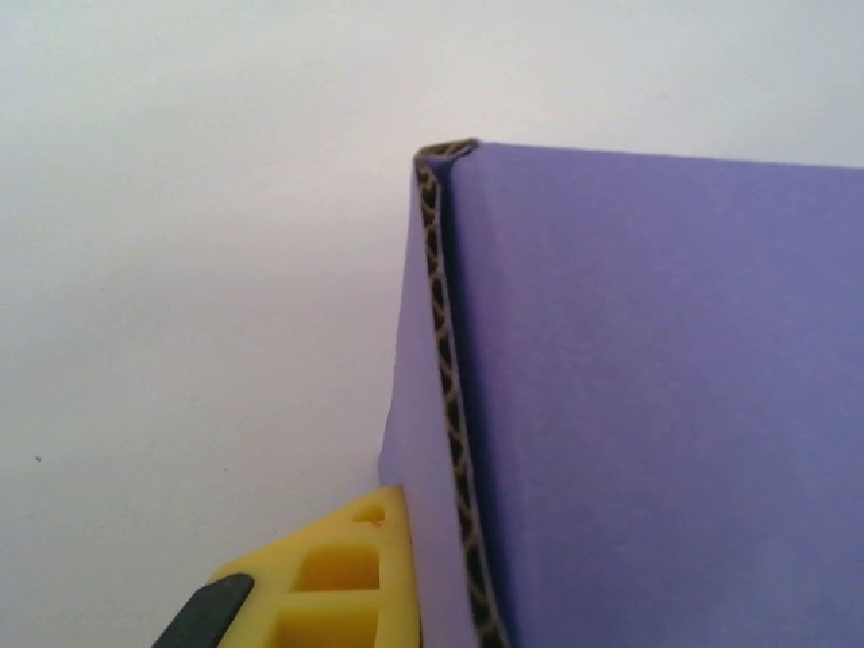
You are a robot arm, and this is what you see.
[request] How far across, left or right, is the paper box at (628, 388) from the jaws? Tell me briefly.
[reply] Around 22 millimeters to the right.
